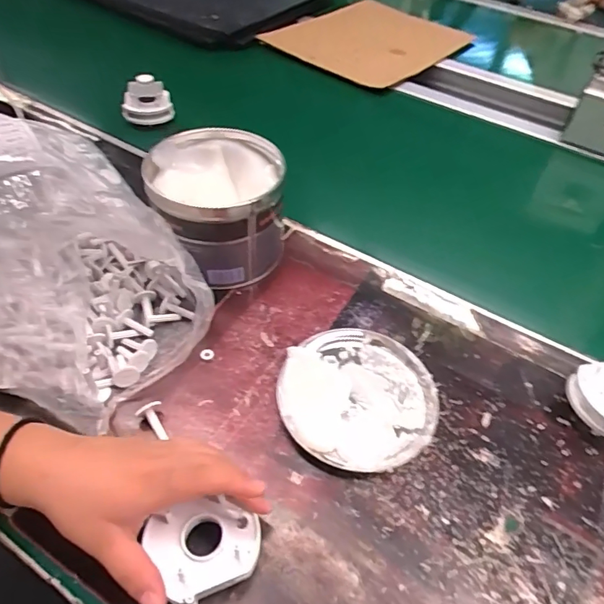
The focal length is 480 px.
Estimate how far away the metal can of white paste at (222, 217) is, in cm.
47.7
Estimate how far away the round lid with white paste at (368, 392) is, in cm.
39.7
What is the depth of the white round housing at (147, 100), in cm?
66.9
